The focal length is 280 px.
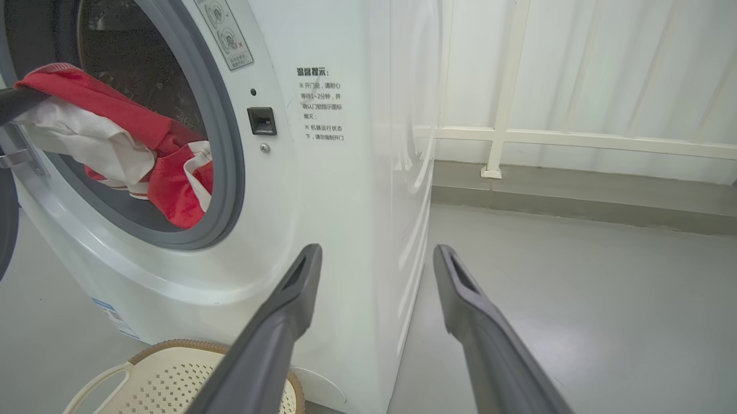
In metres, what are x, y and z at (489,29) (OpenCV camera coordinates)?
(0.350, -0.500, 0.784)

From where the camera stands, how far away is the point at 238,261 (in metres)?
0.32

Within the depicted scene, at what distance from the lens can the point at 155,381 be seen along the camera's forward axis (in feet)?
1.32

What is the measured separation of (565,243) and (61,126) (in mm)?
974

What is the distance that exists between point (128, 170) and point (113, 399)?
321 millimetres

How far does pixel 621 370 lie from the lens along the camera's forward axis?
1.508 ft

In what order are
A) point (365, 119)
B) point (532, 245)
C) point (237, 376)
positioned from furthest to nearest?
1. point (532, 245)
2. point (365, 119)
3. point (237, 376)

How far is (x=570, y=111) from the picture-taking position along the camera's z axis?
2.730 ft

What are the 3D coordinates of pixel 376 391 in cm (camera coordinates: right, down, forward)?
(1.2, 22.8, 33.8)

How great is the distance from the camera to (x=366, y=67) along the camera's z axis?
0.523ft

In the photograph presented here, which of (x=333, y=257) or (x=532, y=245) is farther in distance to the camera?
(x=532, y=245)

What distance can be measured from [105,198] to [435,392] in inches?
22.23

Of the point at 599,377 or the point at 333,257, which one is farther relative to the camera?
the point at 599,377

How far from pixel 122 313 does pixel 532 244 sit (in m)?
0.93

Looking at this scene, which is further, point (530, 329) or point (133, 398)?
point (530, 329)

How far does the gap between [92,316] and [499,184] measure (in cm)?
116.8

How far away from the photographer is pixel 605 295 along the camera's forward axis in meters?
0.60

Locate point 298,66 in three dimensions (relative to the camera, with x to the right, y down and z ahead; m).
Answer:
(-0.041, -0.084, 0.169)

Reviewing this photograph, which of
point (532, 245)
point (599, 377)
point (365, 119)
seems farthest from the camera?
point (532, 245)

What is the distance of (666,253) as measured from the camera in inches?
26.99

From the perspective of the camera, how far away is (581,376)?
1.501 feet

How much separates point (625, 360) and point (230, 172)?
27.38 inches

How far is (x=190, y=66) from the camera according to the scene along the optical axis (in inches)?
8.26
